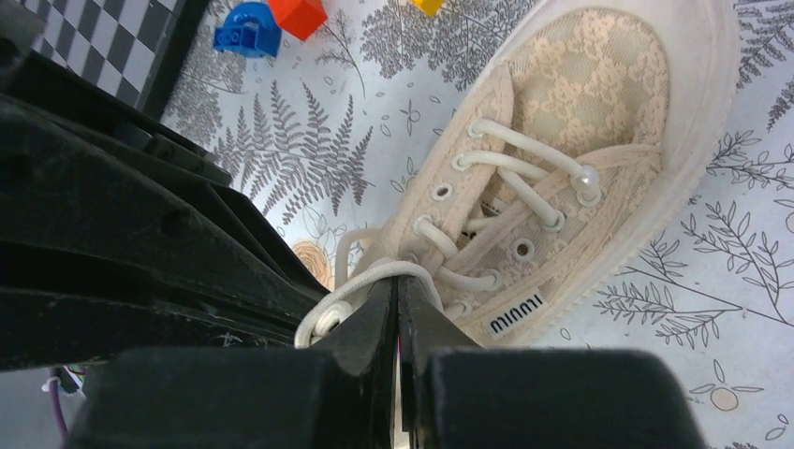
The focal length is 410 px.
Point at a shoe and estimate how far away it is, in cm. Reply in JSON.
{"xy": [483, 212], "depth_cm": 15.7}
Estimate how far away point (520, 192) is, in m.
0.15
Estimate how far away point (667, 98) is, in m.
0.14
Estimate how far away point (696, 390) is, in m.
0.17
